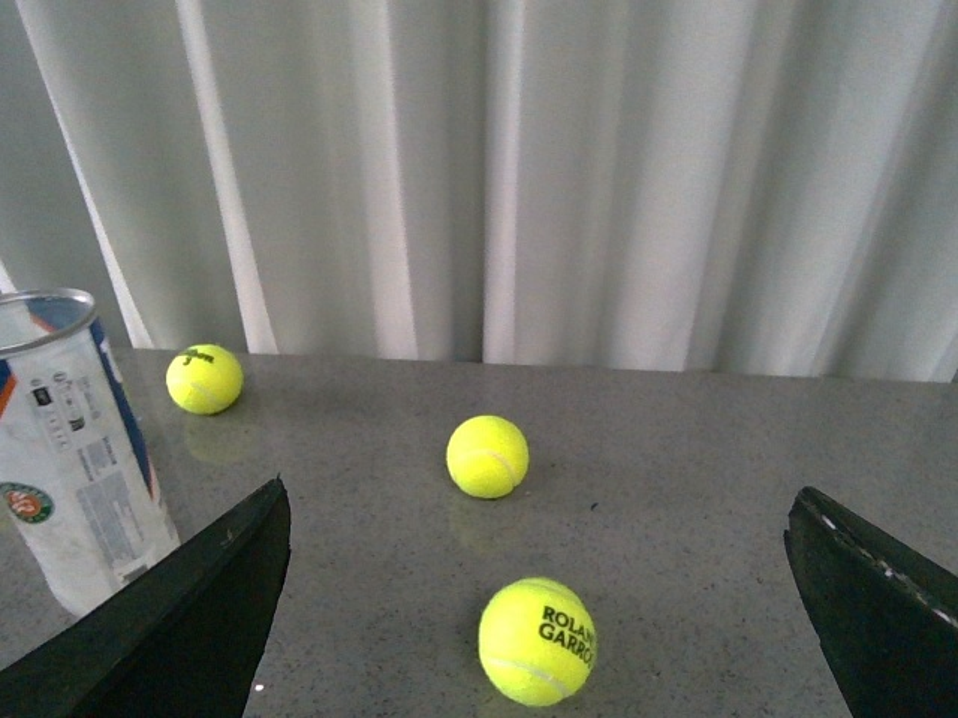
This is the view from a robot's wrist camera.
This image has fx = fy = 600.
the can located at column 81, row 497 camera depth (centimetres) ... 33.0
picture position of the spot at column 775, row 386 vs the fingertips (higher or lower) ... higher
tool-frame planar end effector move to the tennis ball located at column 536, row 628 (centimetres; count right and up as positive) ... [2.3, -21.6]
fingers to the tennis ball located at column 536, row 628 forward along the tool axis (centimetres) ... 13.2
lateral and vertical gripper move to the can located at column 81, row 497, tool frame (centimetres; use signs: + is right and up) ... [-23.1, -15.9]
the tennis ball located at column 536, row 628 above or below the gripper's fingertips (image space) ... below
